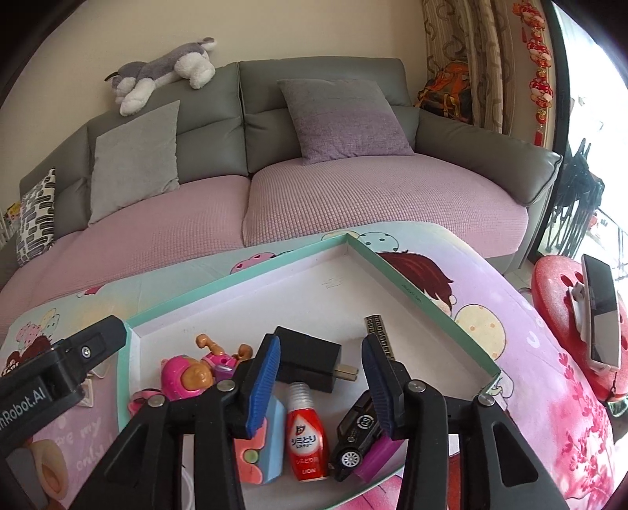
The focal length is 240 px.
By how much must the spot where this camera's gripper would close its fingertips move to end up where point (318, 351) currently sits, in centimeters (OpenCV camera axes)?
(-0.1, 1.5, 3.2)

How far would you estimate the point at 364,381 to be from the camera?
6.98 inches

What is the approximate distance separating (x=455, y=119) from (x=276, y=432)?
132.5 cm

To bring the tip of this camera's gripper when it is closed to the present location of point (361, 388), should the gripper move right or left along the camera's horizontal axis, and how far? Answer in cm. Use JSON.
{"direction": "right", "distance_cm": 3.3}

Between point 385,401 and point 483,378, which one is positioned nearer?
point 385,401

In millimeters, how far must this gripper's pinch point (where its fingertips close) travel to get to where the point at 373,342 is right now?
35

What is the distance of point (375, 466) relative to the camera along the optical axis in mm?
114

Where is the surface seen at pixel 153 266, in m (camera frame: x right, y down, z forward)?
(-0.295, -0.018, 0.360)

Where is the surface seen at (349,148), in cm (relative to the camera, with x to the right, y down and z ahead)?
(10.0, -40.9, 68.4)

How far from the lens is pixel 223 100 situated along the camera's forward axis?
0.717 m

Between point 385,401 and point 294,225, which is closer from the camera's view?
point 385,401

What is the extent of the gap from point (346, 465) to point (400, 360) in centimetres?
10.4

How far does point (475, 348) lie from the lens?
0.524ft

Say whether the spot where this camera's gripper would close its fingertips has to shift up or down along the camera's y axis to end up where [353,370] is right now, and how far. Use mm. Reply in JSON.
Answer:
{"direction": "down", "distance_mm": 30}

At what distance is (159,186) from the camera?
61.8 cm

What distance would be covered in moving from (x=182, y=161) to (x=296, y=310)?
2.569 ft

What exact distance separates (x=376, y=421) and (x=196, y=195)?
2.177ft

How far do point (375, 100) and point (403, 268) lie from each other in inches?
30.57

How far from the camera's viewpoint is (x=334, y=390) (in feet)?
0.569

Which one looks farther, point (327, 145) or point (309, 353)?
point (327, 145)

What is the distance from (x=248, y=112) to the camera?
30.31 inches

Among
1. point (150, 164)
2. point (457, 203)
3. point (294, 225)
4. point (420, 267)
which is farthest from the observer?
point (150, 164)

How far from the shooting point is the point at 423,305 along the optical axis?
0.678ft

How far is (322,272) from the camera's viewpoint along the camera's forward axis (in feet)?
0.923

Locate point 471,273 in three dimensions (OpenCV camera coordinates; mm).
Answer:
(189, -5, 256)

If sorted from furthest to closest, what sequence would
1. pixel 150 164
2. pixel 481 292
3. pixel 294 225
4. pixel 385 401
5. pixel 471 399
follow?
pixel 150 164
pixel 294 225
pixel 481 292
pixel 471 399
pixel 385 401

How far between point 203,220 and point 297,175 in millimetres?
269
